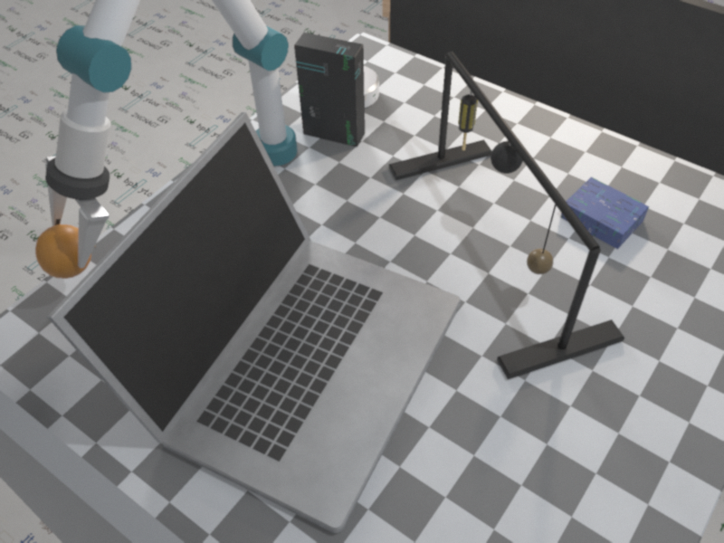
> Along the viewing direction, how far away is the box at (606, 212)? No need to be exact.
The box at (606, 212) is at a depth of 1019 millimetres.
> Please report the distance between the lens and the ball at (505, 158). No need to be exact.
The ball at (505, 158) sits 884 millimetres from the camera.
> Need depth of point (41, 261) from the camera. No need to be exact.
Along the camera's viewing axis, point (41, 261) is 894 millimetres out.
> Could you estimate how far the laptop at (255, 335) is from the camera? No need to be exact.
The laptop at (255, 335) has a depth from the camera of 921 millimetres.
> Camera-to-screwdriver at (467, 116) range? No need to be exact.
The screwdriver at (467, 116) sits 962 millimetres from the camera.
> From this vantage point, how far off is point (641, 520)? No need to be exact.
The camera is separated from point (641, 520) by 775 millimetres.
